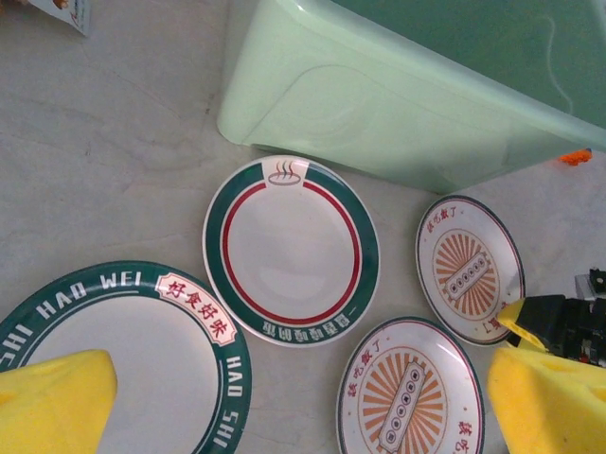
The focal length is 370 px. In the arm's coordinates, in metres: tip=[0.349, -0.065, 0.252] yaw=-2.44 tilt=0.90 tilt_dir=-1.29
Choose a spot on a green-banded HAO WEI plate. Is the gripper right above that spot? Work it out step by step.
Green-banded HAO WEI plate: pixel (141, 341)
Spot straight below the gripper: (164, 365)
Error right in the picture ≈ -0.018 m
Error up in the picture ≈ 0.017 m
Picture right, in the arm's axes = (cos(yaw), sin(yaw)) = (cos(-2.44), sin(-2.44)) = (-0.764, -0.645)
Picture up, in the arm's axes = (-sin(yaw), cos(yaw)) = (0.645, -0.764)
Move = error right · picture right + error up · picture up = -0.018 · (-0.764, -0.645) + 0.017 · (0.645, -0.764) = (0.025, -0.001) m
Goal = tip + move = (0.349, -0.065) + (0.025, -0.001) = (0.374, -0.066) m
Length of the move = √(0.025² + (-0.001)²) = 0.025 m
Lined up (within 0.02 m)? 0.025 ≥ 0.02, so no
